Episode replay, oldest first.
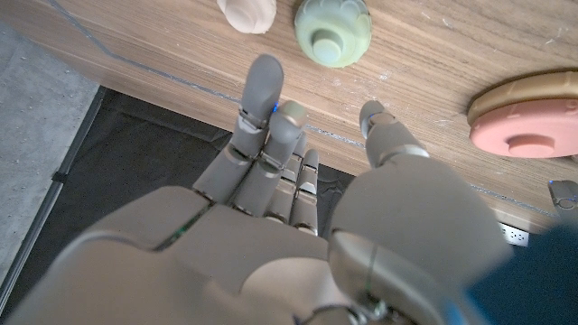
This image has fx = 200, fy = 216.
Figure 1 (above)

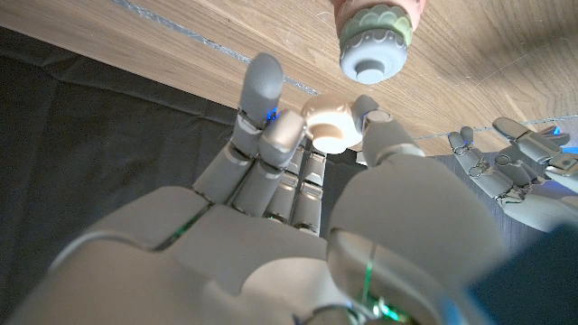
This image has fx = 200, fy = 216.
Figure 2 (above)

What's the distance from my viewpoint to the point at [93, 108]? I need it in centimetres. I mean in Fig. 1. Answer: 60.4
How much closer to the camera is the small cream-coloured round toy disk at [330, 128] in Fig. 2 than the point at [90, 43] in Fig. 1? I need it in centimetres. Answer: 21.6
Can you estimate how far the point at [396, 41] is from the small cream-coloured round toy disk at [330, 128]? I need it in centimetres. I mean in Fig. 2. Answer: 10.1
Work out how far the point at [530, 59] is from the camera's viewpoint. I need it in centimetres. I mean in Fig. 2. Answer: 26.6
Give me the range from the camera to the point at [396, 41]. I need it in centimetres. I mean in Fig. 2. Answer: 16.7
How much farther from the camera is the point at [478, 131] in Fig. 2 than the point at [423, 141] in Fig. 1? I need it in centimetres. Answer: 18.2
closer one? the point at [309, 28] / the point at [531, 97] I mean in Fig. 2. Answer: point at [309, 28]
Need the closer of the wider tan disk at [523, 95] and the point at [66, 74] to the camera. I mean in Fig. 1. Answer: wider tan disk at [523, 95]
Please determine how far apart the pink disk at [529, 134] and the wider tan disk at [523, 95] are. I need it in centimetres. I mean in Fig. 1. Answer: 3.3
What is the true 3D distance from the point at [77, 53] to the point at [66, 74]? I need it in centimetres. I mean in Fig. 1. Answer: 17.6
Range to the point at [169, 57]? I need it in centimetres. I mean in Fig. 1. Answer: 31.3
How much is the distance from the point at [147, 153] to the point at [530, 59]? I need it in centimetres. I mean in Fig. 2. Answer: 71.0
